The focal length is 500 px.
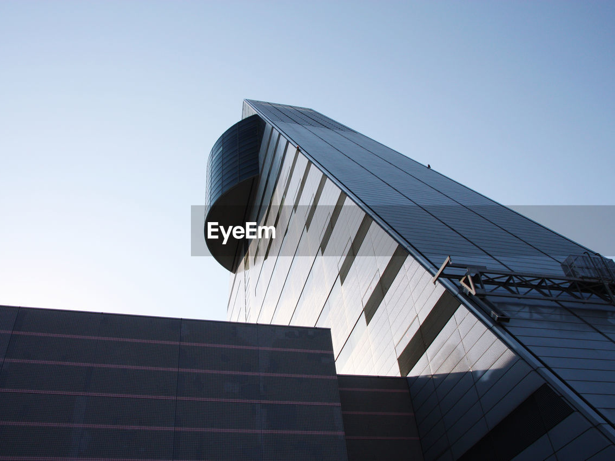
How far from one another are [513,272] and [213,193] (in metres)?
45.9

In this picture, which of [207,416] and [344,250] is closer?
[207,416]

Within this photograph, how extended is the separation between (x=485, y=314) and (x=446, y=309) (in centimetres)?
224

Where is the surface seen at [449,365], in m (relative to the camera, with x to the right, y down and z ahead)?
(5.90, 5.63, 20.97)

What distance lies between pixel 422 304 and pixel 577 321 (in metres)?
6.18

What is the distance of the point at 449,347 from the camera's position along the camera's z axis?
2111 cm

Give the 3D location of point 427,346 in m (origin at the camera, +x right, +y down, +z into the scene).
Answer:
(5.38, 5.24, 22.66)

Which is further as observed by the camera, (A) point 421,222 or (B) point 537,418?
(A) point 421,222

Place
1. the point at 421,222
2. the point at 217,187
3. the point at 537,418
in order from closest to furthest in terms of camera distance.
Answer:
the point at 537,418 → the point at 421,222 → the point at 217,187

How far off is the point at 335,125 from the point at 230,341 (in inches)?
1866

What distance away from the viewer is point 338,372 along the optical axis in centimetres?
3222

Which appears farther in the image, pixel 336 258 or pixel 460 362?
pixel 336 258

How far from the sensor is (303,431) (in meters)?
19.1

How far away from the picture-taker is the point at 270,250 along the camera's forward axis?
167ft

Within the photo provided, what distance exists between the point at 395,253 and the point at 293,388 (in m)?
8.82

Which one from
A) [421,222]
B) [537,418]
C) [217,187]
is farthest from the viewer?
[217,187]

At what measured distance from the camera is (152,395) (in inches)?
738

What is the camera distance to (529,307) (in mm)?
20473

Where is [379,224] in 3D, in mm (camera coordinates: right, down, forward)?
(3930, -327, 27251)

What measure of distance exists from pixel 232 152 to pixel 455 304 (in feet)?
151

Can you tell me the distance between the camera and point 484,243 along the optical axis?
2778cm

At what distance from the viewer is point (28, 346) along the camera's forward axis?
62.7 ft

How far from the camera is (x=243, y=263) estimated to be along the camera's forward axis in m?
65.4
